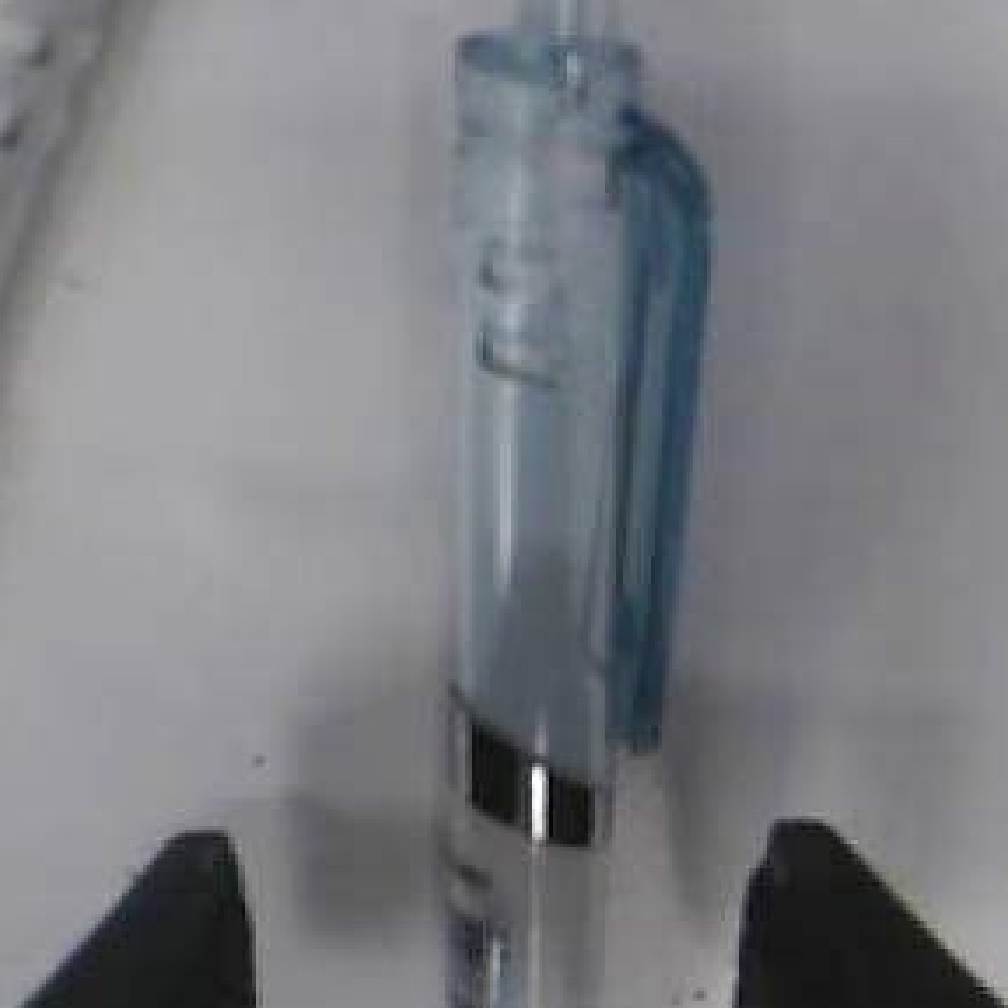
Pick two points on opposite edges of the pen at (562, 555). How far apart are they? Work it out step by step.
Physical size ≈ 1.5 cm
Edges: (456, 555), (676, 557)
Size in pixels = √((676 − 456)² + (557 − 555)²) = 220 px
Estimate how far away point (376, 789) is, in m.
0.12
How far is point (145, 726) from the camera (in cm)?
12.1
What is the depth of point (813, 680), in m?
0.12
